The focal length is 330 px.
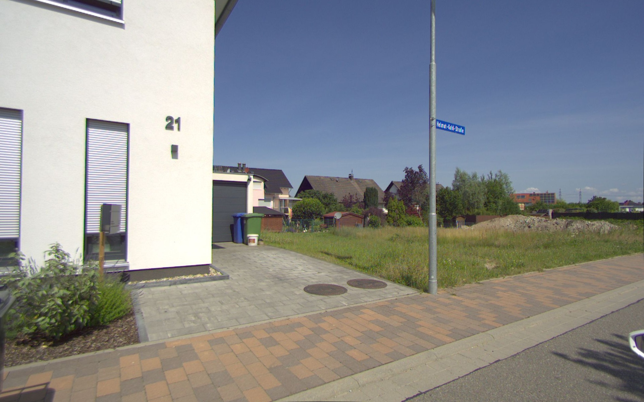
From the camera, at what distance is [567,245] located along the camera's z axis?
11.9 m

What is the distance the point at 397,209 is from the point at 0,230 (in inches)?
1647

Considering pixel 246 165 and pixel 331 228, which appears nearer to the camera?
pixel 331 228

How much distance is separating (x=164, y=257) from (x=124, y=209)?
1011 mm

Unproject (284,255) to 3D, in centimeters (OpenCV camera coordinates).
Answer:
(-105, 129, 857)

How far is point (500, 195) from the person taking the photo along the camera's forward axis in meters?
59.3

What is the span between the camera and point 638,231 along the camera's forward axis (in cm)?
1648

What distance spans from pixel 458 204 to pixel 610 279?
149 ft

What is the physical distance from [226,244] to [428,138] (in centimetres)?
733

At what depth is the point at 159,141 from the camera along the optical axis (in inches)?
227

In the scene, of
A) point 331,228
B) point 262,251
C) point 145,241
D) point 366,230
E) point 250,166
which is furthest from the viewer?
point 250,166

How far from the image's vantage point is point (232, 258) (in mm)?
7923

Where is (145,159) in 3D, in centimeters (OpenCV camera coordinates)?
(-306, -72, 565)

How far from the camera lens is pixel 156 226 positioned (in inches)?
226

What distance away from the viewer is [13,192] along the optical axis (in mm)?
4819

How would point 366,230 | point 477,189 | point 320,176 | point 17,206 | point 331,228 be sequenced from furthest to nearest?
point 320,176
point 477,189
point 331,228
point 366,230
point 17,206

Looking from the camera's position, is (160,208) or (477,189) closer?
(160,208)

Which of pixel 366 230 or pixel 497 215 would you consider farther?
pixel 497 215

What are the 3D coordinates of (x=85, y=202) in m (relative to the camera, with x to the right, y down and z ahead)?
(-3.81, -0.02, 5.25)

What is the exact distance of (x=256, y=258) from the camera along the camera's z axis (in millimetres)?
8025

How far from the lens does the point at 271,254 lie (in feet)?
27.8

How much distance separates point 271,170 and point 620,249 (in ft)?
180

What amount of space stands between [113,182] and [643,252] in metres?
15.2
